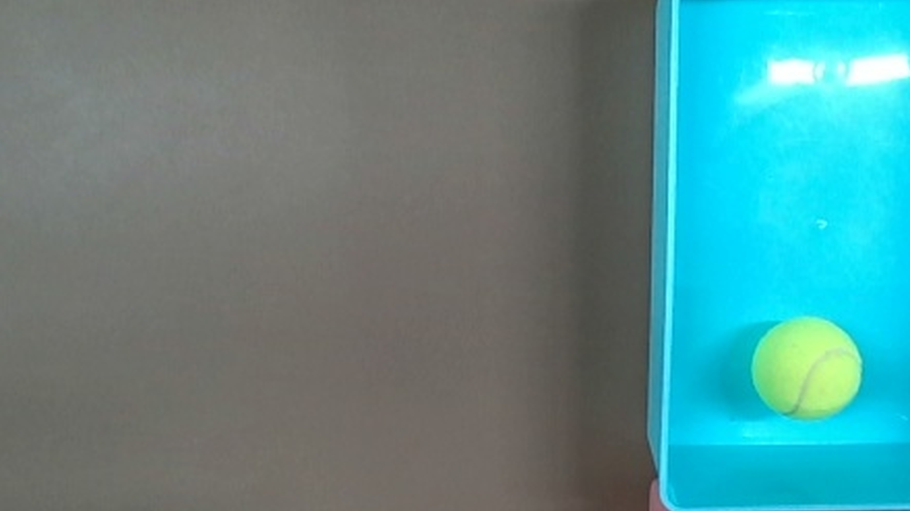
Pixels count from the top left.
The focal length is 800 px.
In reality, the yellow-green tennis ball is 6.5 cm wide.
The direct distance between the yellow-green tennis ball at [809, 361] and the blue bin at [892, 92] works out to 18.6 cm.
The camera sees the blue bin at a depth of 51.2 cm.
